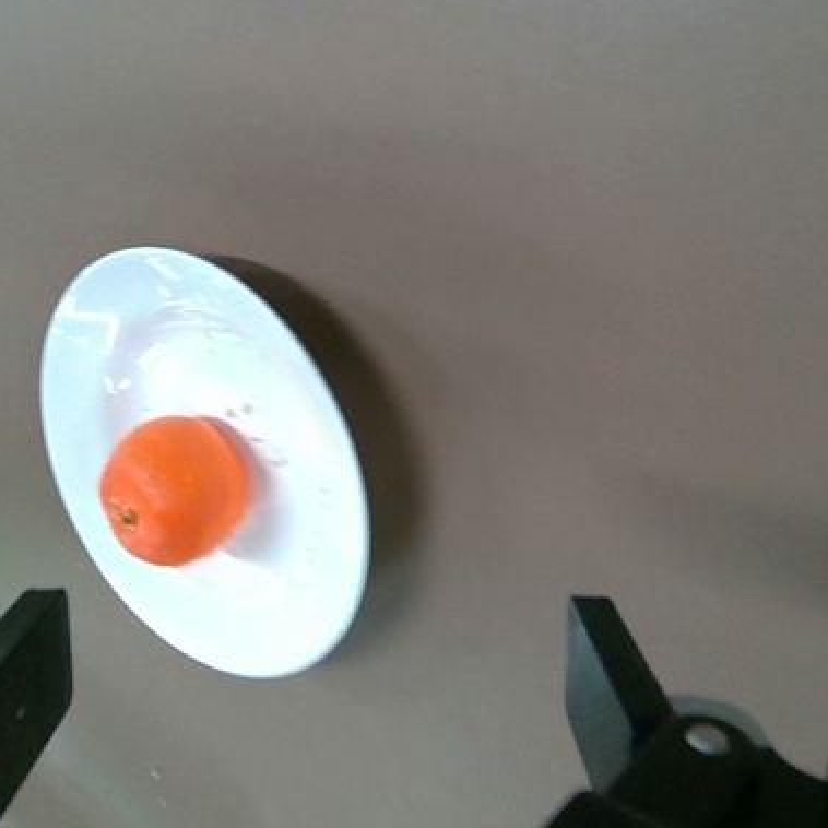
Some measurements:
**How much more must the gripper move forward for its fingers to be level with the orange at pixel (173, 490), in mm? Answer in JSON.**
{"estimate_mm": 229}

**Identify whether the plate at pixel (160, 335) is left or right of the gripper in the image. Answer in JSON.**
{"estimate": "left"}

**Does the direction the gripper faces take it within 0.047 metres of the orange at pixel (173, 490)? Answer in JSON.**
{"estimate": false}

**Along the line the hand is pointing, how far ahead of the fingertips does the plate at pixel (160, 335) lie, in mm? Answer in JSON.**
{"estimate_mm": 282}

